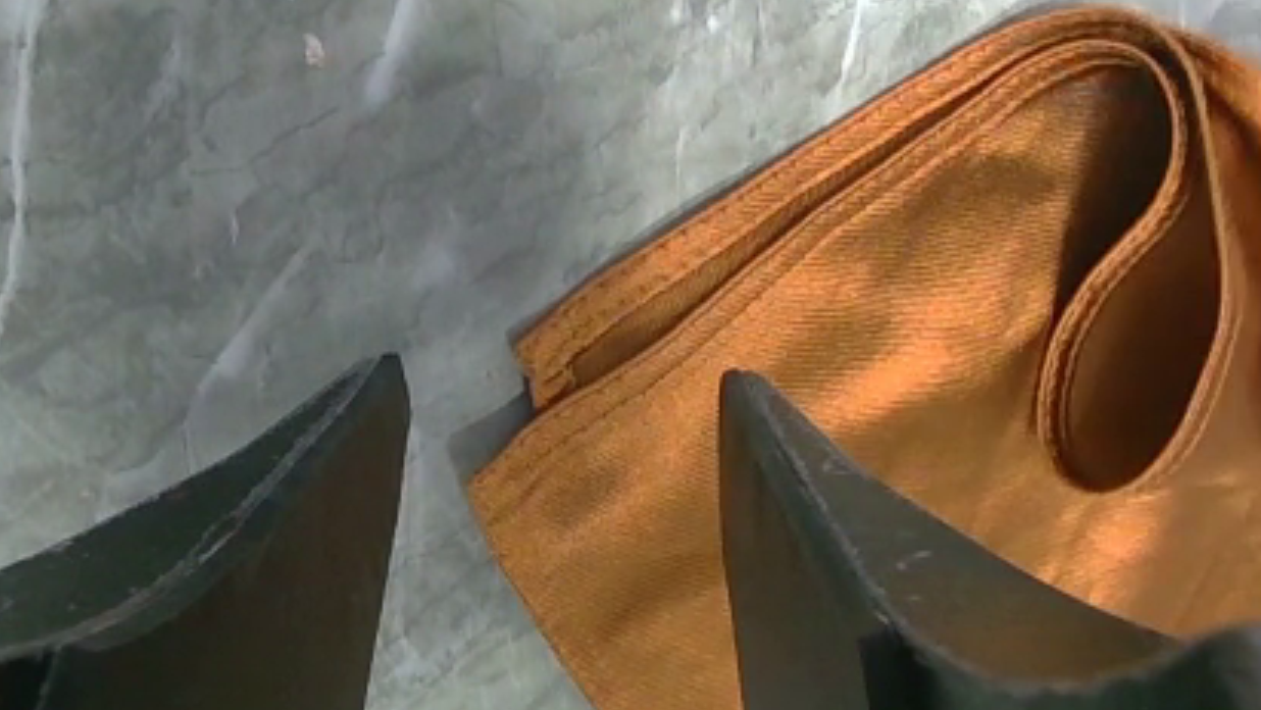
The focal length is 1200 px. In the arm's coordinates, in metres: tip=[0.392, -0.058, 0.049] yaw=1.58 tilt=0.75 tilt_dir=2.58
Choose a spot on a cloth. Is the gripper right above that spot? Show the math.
Cloth: at (1103, 286)
Going straight down, the gripper lands at: (458, 307)
Error right in the image ≈ 0.120 m
Error up in the image ≈ -0.008 m
Image right, in the arm's axes = (cos(yaw), sin(yaw)) = (cos(1.58), sin(1.58)) = (-0.009, 1.000)
Image up, in the arm's axes = (-sin(yaw), cos(yaw)) = (-1.000, -0.009)
Move = error right × image right + error up × image up = 0.120 × (-0.009, 1.000) + (-0.008) × (-1.000, -0.009) = (0.007, 0.120) m
New position = tip + move = (0.392, -0.058) + (0.007, 0.120) = (0.399, 0.062) m
Length of the move = √(0.007² + 0.120²) = 0.120 m
Lined up (within 0.02 m)? 0.120 ≥ 0.02, so no
